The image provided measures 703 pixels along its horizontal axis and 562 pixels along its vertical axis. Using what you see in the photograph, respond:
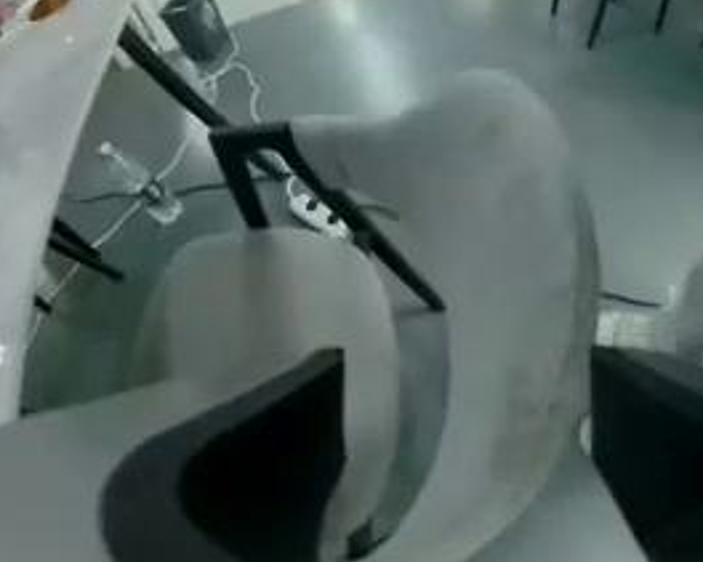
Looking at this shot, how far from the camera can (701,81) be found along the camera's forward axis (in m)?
0.958

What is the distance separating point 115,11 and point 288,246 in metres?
0.468

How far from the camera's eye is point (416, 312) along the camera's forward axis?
1044 millimetres

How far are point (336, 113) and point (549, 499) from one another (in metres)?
1.320

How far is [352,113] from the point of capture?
4.450 ft

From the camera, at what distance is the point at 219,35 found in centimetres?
170.7

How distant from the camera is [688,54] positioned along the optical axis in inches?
39.77

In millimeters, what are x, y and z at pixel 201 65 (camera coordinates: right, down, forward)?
(-754, -944, 1726)

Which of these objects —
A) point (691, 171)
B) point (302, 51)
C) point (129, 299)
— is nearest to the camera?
point (691, 171)

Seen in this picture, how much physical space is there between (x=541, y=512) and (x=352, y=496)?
1.876ft

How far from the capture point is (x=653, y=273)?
0.853 metres

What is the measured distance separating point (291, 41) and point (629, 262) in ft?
5.440

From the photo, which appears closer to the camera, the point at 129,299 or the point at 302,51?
the point at 129,299

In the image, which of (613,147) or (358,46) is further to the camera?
(358,46)

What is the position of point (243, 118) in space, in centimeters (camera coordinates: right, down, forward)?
(-43.2, -58.8, 147.6)

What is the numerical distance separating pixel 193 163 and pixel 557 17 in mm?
1610

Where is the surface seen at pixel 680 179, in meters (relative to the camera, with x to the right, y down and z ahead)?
(0.955, -0.248, 0.893)

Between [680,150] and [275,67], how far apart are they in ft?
5.281

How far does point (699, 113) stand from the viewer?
93.1 cm

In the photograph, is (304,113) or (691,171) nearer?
(691,171)

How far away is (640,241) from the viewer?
0.890 m

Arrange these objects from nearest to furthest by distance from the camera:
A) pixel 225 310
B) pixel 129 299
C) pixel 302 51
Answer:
1. pixel 225 310
2. pixel 129 299
3. pixel 302 51

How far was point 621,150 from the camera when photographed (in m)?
0.990
